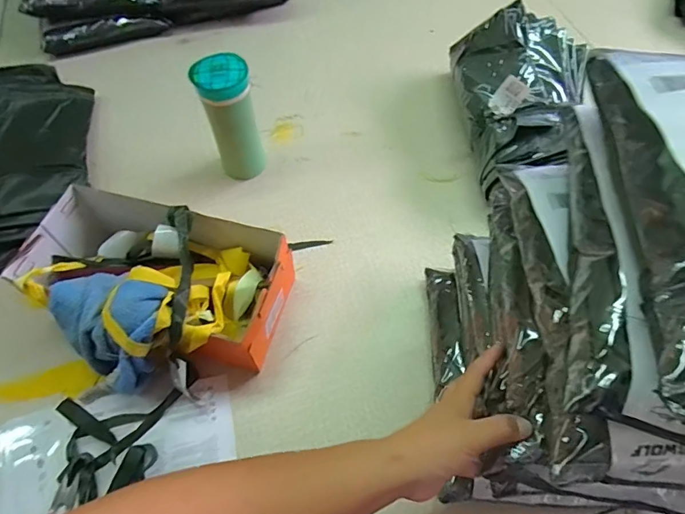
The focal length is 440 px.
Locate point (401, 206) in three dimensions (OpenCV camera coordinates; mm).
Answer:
(97, -82, 714)

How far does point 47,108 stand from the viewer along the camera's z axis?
798 mm

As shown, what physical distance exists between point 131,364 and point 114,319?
5.4 centimetres

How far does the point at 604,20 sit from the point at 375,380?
39.78 inches

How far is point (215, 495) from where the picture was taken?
0.29m

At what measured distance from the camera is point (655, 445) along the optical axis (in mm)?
283

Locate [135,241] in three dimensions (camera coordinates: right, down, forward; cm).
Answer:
(-29.7, -2.2, 62.5)

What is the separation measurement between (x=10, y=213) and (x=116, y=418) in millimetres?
359

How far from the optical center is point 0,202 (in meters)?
0.65

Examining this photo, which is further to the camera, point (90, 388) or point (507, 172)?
point (90, 388)

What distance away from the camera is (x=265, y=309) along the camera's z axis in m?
0.50

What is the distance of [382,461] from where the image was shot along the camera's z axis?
1.113 feet

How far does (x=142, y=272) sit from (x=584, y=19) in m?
1.11

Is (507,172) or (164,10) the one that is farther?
(164,10)

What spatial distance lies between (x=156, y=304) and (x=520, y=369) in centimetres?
37.2

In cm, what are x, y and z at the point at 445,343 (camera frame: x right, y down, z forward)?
(13.0, 10.9, 54.9)

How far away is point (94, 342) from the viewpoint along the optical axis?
1.546 ft

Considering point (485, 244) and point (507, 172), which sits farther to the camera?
point (485, 244)

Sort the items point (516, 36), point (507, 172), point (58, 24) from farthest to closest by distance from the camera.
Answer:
point (58, 24) > point (516, 36) > point (507, 172)

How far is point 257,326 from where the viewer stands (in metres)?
0.49

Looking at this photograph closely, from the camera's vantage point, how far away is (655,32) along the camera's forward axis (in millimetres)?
964

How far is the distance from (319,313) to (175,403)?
0.21 meters

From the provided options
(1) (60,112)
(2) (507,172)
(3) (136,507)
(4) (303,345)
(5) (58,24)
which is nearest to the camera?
(3) (136,507)
